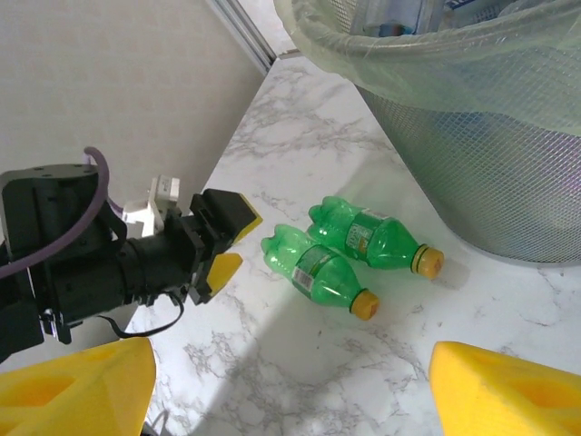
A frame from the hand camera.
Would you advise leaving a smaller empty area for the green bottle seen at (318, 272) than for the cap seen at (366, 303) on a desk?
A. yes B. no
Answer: B.
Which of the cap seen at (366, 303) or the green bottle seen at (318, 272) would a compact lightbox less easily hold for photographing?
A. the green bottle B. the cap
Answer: A.
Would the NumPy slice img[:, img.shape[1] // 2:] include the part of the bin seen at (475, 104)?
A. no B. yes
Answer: B.
